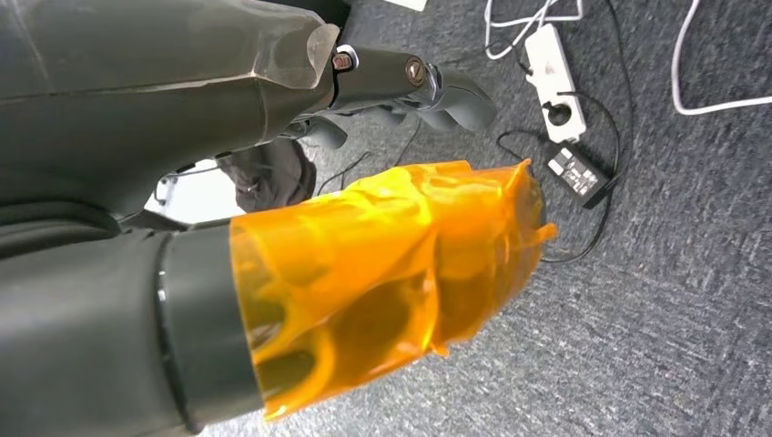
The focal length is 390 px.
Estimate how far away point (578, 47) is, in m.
0.643
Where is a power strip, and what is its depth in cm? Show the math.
Position in the image: (551, 79)
Edges: (537, 90), (571, 79)
Apparent span = sqrt((571 - 537)^2 + (90 - 79)^2) = 36 px
Real span ≈ 5.3 cm
Distance from the camera = focal length * real span / apparent span = 390 * 5.3 / 36 = 57.4 cm
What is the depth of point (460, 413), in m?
0.662
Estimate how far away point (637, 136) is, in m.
0.543
